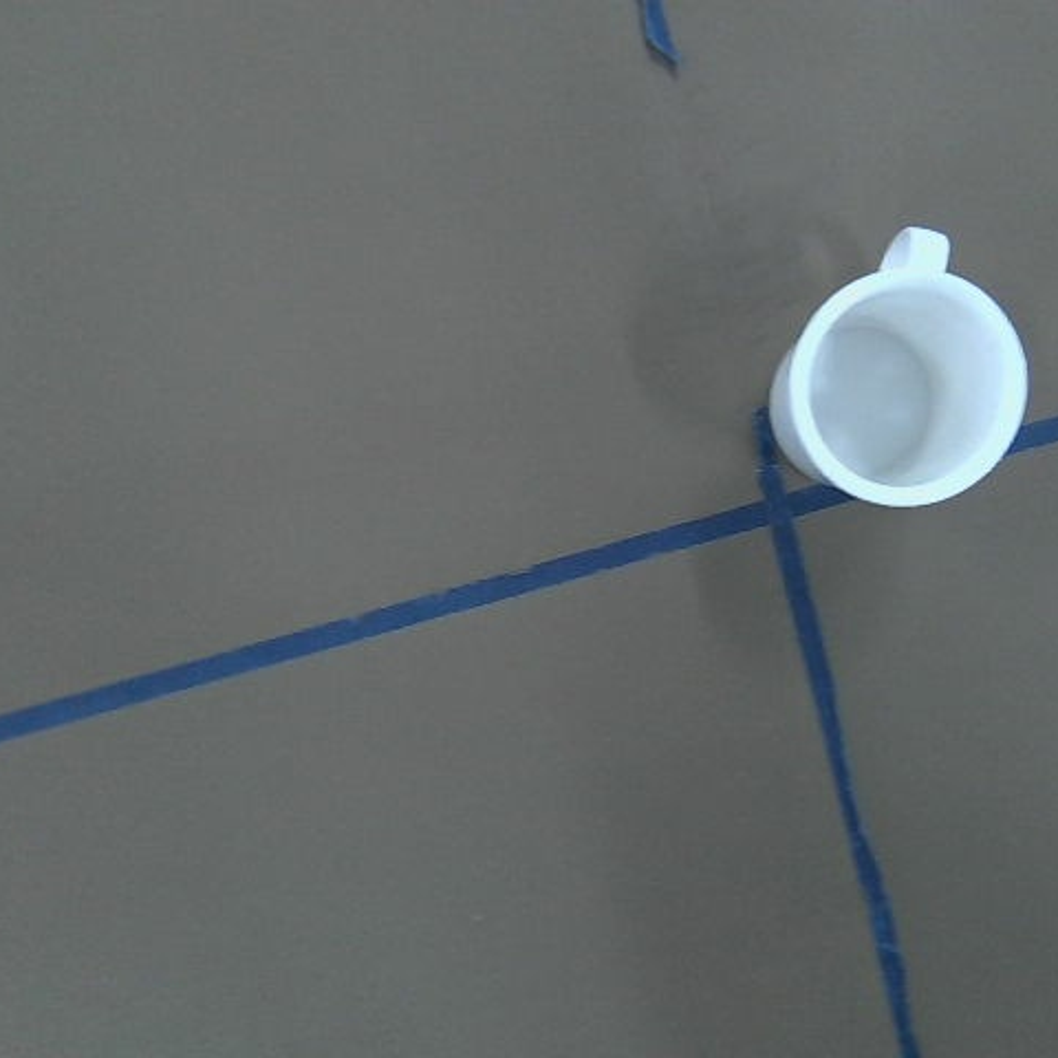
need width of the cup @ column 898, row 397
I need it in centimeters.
8.0 cm
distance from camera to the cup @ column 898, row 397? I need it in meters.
0.391 m
